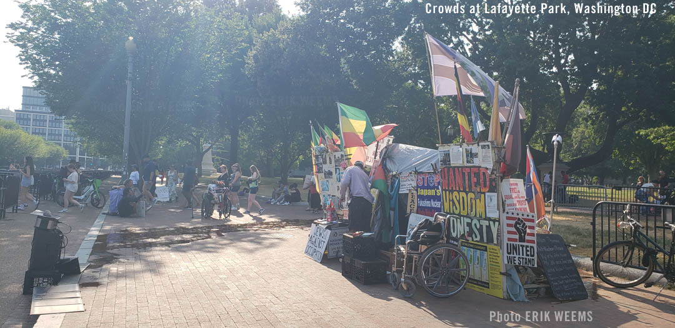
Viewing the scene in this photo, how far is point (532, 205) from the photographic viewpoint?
830 centimetres

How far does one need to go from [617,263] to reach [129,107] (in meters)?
19.9

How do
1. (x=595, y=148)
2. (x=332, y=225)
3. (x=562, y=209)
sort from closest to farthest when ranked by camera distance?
1. (x=332, y=225)
2. (x=562, y=209)
3. (x=595, y=148)

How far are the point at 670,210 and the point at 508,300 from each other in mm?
4825

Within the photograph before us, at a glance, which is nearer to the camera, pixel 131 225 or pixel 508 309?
pixel 508 309

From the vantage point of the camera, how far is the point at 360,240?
24.3 feet

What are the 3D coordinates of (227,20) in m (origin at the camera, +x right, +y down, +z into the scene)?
(-8.05, -10.55, 34.78)

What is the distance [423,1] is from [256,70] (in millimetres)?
10722

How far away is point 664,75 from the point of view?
23.6 meters

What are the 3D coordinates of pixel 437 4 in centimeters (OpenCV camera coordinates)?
(564, -895, 2662)

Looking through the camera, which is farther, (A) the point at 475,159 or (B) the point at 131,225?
(B) the point at 131,225

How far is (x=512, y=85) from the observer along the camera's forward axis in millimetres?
24609

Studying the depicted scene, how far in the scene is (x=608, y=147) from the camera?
28.1 meters

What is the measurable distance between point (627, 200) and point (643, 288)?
46.9 ft

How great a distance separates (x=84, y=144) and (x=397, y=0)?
36197 millimetres

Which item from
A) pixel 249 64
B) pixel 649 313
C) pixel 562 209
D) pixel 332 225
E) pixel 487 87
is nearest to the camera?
pixel 649 313

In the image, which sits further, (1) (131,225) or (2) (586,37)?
(2) (586,37)

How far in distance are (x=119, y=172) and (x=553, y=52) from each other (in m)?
70.9

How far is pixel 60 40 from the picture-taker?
86.4 ft

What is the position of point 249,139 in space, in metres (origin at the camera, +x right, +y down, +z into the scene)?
(-9.09, -2.57, 48.72)

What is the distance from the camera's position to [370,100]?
93.8 ft

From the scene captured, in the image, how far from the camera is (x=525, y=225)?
656 cm

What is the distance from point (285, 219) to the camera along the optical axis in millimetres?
16344
